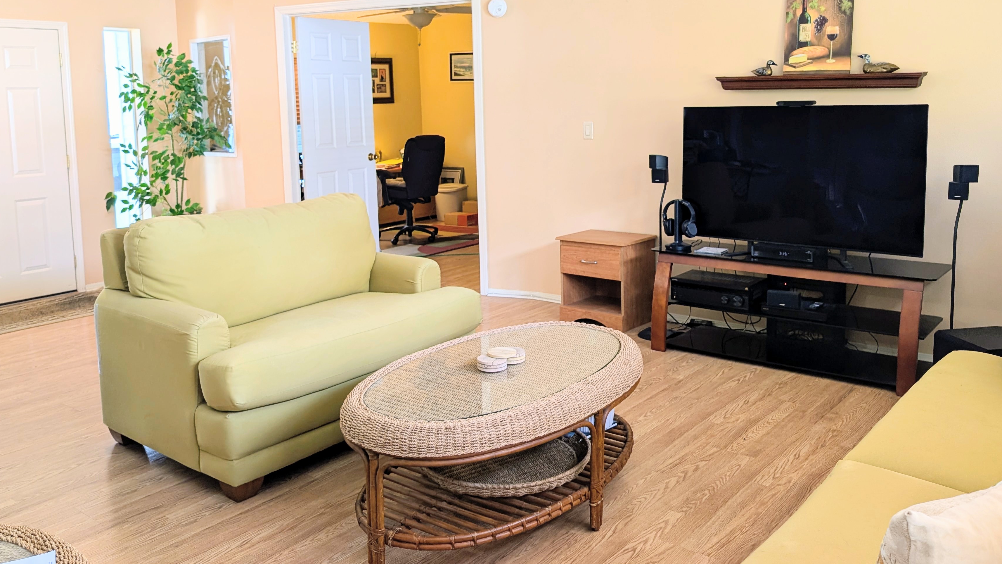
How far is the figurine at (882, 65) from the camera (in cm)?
432.0
